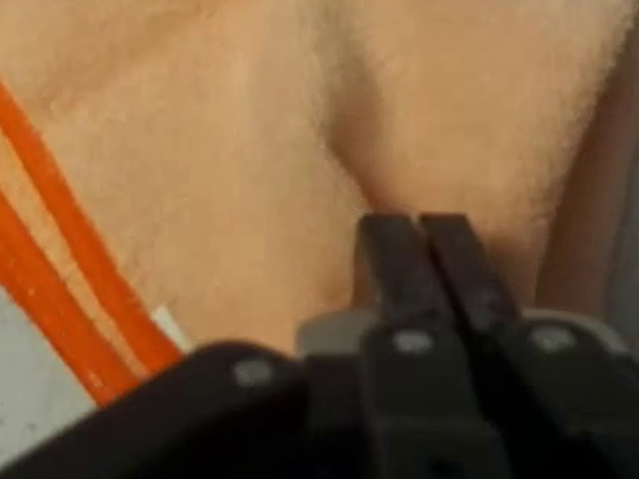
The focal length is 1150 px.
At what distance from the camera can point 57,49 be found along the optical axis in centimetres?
20.5

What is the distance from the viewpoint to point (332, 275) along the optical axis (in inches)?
7.60

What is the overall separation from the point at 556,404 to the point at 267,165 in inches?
3.41

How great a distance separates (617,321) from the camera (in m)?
0.225

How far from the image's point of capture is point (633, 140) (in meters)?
0.206

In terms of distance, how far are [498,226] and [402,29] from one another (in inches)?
1.43

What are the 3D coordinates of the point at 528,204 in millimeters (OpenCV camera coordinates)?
(33, -6, 187)

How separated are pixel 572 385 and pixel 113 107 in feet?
0.363

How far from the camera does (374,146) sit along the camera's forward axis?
19.4 centimetres

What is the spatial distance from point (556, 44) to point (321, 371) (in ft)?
0.263

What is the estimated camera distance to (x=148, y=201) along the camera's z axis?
0.674ft

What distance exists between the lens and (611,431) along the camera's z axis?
10.9cm

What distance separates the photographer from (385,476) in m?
0.100

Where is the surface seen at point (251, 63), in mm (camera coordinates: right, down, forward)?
(-12, -30, 197)

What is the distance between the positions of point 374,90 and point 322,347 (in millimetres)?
61

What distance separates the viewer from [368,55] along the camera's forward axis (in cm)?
19.4

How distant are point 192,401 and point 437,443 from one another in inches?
1.01

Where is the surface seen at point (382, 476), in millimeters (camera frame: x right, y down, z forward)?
(5, 20, 100)
